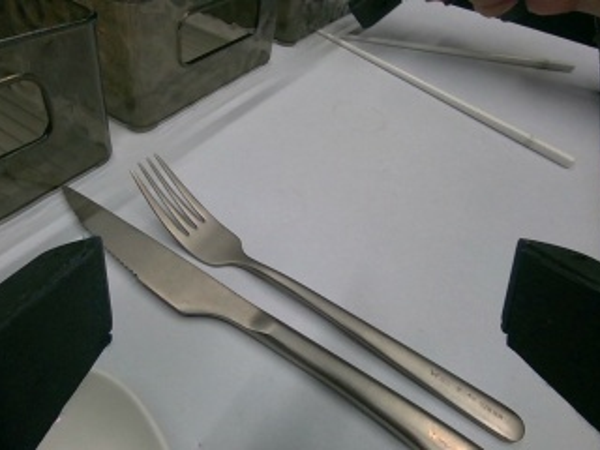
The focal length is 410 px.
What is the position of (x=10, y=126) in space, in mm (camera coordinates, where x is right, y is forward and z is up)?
(-167, 221, 57)

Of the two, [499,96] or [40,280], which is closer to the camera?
[40,280]

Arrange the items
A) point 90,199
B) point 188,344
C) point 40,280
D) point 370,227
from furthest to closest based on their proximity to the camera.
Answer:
point 370,227 → point 90,199 → point 188,344 → point 40,280

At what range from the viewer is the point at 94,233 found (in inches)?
7.17

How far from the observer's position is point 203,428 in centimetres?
14.0

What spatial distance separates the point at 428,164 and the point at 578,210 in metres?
0.10

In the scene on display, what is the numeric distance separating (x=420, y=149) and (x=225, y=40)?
18.4cm

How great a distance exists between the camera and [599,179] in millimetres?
306

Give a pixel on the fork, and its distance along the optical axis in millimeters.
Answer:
(220,246), 194 millimeters

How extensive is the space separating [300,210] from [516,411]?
0.13 meters

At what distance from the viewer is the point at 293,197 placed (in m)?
0.23

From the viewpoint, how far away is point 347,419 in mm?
153

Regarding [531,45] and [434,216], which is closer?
[434,216]

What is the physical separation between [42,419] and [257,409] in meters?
0.10

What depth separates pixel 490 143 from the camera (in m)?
0.31

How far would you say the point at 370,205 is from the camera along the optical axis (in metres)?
0.24

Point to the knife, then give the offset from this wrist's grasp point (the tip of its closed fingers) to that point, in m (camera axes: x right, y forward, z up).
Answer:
(192,289), offset (-0.048, 0.059, -0.020)

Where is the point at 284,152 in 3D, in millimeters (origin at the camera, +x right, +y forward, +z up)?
(-11, 256, 45)

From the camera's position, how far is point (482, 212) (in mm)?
253
